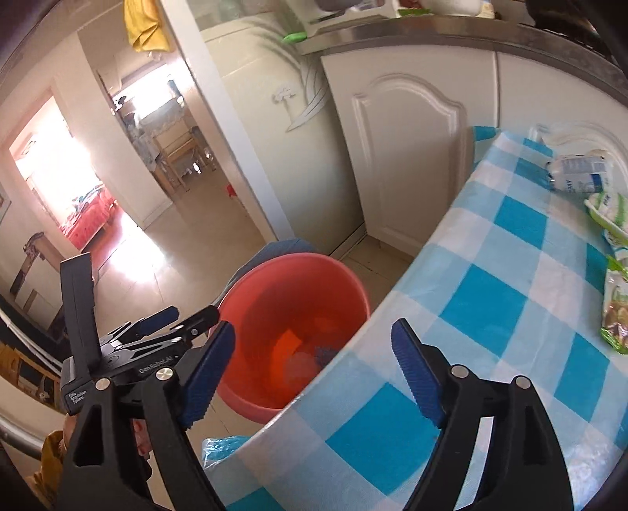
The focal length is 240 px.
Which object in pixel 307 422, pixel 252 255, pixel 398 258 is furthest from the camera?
pixel 252 255

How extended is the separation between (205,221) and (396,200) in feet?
4.525

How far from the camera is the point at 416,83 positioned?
339 millimetres

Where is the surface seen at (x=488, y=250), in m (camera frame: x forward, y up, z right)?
(0.162, 0.008, 0.143)

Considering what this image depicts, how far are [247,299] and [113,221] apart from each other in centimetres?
389.4

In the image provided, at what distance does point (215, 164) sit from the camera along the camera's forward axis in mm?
2312

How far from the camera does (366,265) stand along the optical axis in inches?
36.04

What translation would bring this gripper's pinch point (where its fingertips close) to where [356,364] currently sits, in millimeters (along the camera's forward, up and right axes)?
(14, -30, 25)

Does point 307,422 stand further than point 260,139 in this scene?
No

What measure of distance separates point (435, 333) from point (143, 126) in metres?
2.441

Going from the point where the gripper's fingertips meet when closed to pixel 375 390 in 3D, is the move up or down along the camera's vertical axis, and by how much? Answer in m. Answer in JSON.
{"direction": "down", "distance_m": 0.043}

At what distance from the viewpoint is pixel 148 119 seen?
148.7 centimetres

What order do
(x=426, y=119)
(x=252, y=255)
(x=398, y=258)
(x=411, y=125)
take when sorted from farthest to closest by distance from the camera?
(x=252, y=255)
(x=398, y=258)
(x=411, y=125)
(x=426, y=119)

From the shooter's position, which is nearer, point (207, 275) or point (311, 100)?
point (311, 100)

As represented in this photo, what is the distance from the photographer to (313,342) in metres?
0.467

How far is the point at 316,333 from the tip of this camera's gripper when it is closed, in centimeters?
36.0

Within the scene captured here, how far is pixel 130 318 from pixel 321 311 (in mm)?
1421

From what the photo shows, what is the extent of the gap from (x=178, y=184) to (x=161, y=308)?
1.679m

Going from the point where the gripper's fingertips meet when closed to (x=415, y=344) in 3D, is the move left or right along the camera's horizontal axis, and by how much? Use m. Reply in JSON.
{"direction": "right", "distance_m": 0.039}

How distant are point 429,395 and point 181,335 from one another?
0.543ft

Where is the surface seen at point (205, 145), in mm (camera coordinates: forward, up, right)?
(2139, 1202, -1154)

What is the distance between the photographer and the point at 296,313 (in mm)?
433

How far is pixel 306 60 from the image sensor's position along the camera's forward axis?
484 millimetres

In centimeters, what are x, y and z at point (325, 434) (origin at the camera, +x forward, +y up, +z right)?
(11.9, -10.6, 0.6)

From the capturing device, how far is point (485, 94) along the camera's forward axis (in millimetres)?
255

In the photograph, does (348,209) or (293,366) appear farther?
(348,209)

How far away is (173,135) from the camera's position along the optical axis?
178.8cm
